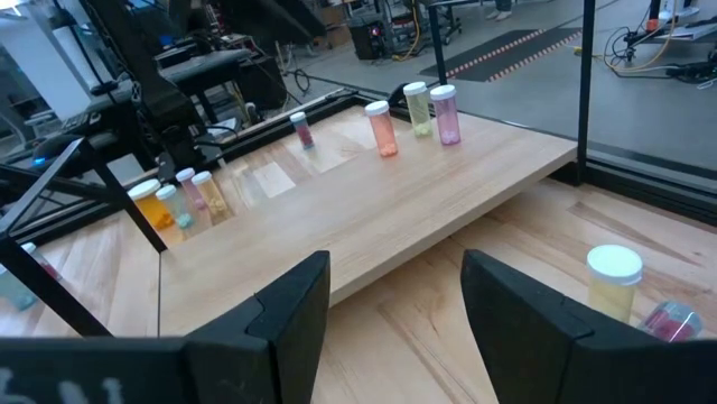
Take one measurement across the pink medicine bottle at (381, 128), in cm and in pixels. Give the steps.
Real span ≈ 6.5 cm
Opposite edges: (375, 102), (388, 156)
Span in the image = √((388 - 375)² + (156 - 102)²) = 56 px
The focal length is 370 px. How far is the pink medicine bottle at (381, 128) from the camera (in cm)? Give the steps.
Depth = focal length × real span / span in the image = 370 × 6.5 / 56 = 42.9 cm
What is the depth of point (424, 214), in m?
0.319
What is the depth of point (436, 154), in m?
0.407
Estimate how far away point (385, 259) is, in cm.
28.5
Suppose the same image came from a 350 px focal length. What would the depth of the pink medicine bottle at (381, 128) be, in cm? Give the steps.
Depth = focal length × real span / span in the image = 350 × 6.5 / 56 = 40.6 cm
